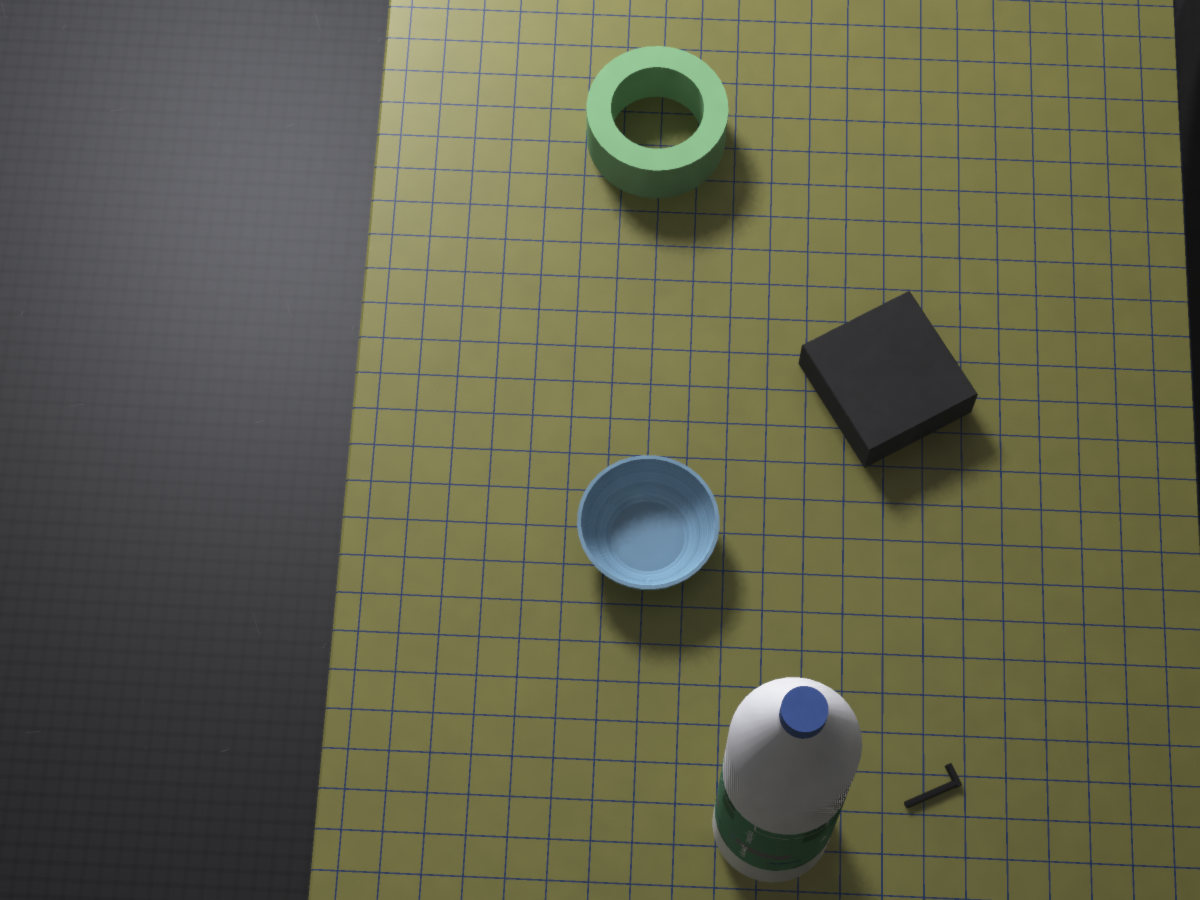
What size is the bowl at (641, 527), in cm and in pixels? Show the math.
Physical span ≈ 10.6 cm
Opposite edges: (599, 570), (696, 473)
Apparent span = √((696 - 599)² + (570 - 473)²) = 137 px
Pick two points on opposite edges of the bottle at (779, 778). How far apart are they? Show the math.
Physical span ≈ 8.5 cm
Opposite edges: (722, 767), (847, 792)
Apparent span = √((847 - 722)² + (792 - 767)²) = 127 px
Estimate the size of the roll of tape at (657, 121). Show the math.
Physical span ≈ 12.5 cm
Opposite edges: (657, 46), (657, 197)
Apparent span = 197 - 46 = 151 px
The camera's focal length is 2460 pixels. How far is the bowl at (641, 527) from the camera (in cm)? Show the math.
Distance = focal length × physical span / apparent span = 2460 × 10.6 / 137 = 190.3 cm
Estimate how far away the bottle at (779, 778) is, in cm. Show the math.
Distance = focal length × physical span / apparent span = 2460 × 8.5 / 127 = 164.6 cm
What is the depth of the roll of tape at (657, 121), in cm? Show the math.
Distance = focal length × physical span / apparent span = 2460 × 12.5 / 151 = 203.6 cm
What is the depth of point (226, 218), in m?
2.723
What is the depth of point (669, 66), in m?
2.015
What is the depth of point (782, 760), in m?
1.571
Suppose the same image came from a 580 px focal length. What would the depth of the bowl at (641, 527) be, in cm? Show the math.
Distance = focal length × physical span / apparent span = 580 × 10.6 / 137 = 44.9 cm
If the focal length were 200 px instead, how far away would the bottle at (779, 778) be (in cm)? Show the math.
Distance = focal length × physical span / apparent span = 200 × 8.5 / 127 = 13.4 cm
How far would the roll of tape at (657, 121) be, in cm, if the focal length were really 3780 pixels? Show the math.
Distance = focal length × physical span / apparent span = 3780 × 12.5 / 151 = 312.9 cm
